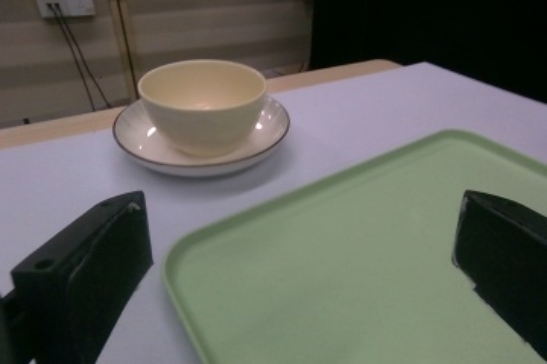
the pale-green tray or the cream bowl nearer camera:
The pale-green tray
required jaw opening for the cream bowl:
103 mm
